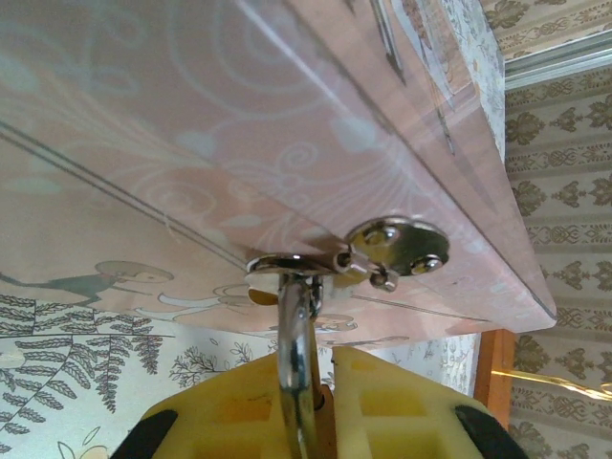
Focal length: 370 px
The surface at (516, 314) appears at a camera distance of 0.109 meters.
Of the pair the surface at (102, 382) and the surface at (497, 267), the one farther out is the surface at (102, 382).
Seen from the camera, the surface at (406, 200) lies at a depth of 0.057 meters.
